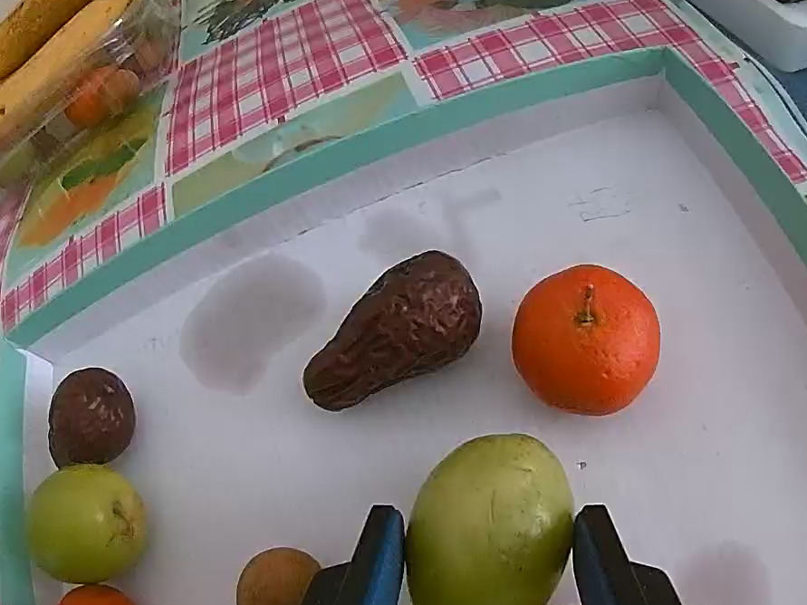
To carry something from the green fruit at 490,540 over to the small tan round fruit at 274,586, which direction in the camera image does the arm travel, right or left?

left

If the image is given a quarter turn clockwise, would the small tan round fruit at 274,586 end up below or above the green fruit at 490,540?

above

